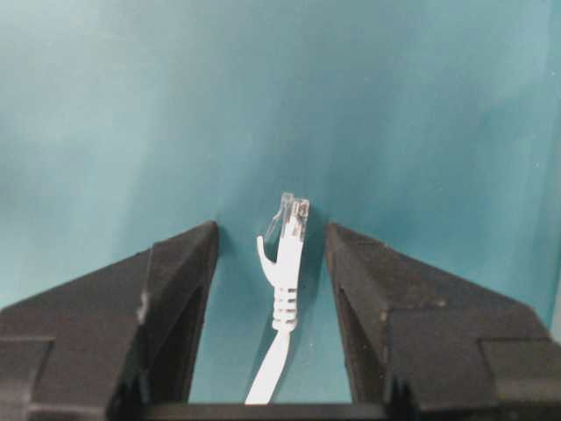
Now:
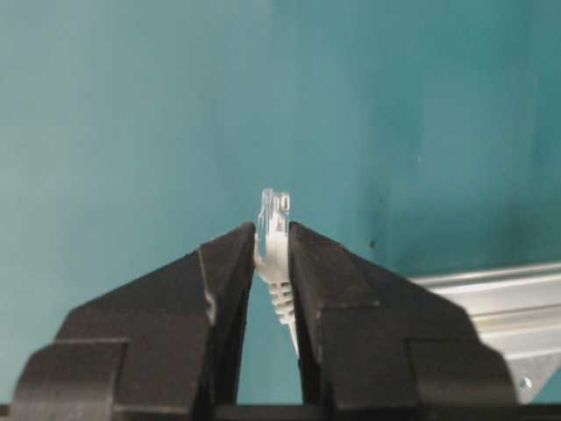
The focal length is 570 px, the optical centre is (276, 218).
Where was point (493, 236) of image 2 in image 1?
out of view
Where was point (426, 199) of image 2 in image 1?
out of view
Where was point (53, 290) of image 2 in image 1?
out of view
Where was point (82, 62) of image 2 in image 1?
out of view
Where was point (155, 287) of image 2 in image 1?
on the gripper
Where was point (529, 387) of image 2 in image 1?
out of view
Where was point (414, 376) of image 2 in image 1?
on the gripper
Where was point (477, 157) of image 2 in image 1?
out of view
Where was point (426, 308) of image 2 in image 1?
on the gripper
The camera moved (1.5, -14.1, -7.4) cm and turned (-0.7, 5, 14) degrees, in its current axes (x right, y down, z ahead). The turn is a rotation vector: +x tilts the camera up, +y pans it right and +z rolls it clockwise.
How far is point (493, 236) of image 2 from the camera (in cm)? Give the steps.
Same point in image 1: out of view, so can't triangulate
Depth ≈ 24.7 cm
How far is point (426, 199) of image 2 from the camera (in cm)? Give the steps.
Same point in image 1: out of view, so can't triangulate
Depth ≈ 24.3 cm
